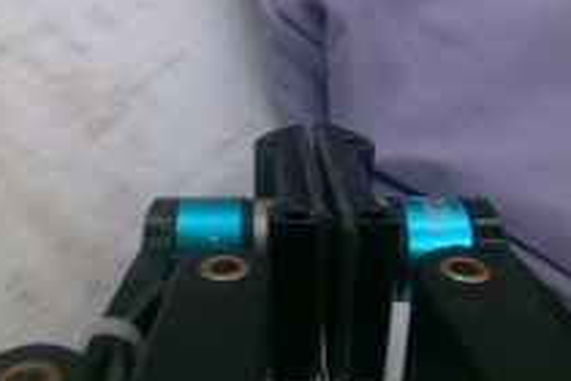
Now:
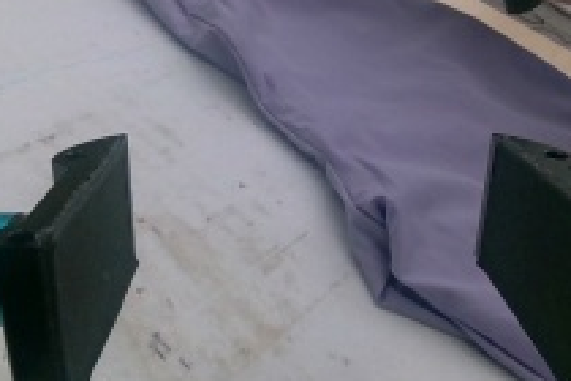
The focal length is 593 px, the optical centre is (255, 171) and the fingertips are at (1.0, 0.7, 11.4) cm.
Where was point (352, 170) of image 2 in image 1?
out of view
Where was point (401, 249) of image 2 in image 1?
[349, 92]
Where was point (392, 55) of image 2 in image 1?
out of view
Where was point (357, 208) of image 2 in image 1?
[278, 13]
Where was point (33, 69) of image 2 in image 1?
out of view
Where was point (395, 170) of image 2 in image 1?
out of view
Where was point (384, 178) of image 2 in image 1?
out of view
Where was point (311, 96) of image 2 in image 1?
out of view
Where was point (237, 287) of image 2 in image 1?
[35, 169]
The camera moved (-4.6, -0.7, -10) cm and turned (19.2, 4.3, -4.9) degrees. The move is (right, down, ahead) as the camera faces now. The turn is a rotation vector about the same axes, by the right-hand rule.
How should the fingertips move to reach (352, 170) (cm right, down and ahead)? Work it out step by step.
Match in image 1: out of view, so can't triangulate
Depth by eye ≈ 25.4 cm
Right of the camera = (x − centre x) × depth ÷ focal length = (352 − 255) × 25.4 ÷ 593 = 4.2 cm
Down from the camera = (y − centre y) × depth ÷ focal length = (170 − 171) × 25.4 ÷ 593 = 0.0 cm
Offset = (right, down, depth) − fingertips = (4.2, 0.0, 25.4) − (1.0, 0.7, 11.4) = (3.2, -0.7, 14.0) cm
Between the fingers? no
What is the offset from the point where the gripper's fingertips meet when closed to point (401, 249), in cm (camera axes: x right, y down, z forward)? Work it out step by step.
Match in image 1: (349, 92)
Lens distortion: small
With the camera's turn undone = (349, 92) rotated by (-19.2, -4.3, 4.9) degrees = (302, 299)
Parallax in x = 302 − 401 = -99 px
Pixels from centre = 302 − 255 = 47 px
Depth = (focal length × move right − pixels from centre × move ahead) ÷ parallax = (593 × (-4.6) − 47 × (-10)) ÷ (-99) = (-2727.8 − (-470)) ÷ (-99) = -2257.8 ÷ (-99) = 22.8 cm
Right of the camera = (x − centre x) × depth ÷ focal length = (401 − 255) × 22.8 ÷ 593 = 5.6 cm
Down from the camera = (y − centre y) × depth ÷ focal length = (249 − 171) × 22.8 ÷ 593 = 3.0 cm
Offset = (right, down, depth) − fingertips = (5.6, 3.0, 22.8) − (1.0, 0.7, 11.4) = (4.6, 2.3, 11.4) cm
Between the fingers? no
